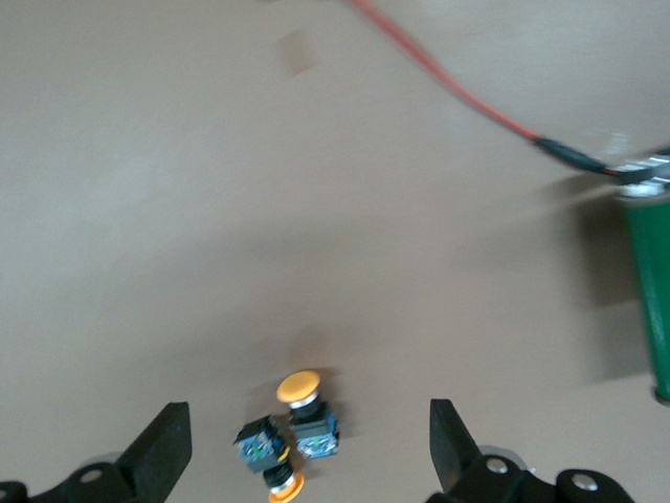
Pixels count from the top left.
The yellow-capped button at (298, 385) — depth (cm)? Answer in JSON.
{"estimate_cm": 37}
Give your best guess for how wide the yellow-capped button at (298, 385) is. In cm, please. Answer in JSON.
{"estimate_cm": 4}
